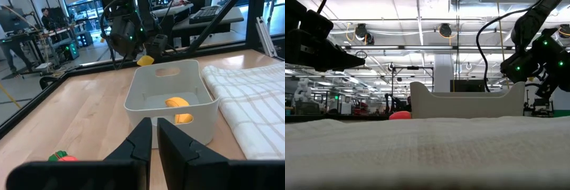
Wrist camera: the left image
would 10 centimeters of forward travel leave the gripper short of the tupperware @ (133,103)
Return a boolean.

True

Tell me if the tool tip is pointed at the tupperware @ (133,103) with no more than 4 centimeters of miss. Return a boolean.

False

